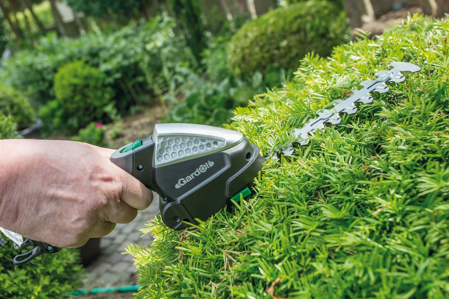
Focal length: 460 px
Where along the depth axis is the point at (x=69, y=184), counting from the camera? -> about 49.6 centimetres
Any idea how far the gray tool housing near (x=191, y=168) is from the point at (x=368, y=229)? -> about 18.9 centimetres
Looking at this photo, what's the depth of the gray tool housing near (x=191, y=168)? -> about 49.6 centimetres
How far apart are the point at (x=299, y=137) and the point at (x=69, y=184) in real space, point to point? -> about 25.1 centimetres
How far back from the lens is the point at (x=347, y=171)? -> about 45.2 centimetres
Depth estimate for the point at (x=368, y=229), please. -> about 42.5 centimetres
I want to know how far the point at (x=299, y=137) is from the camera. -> about 50.3 centimetres
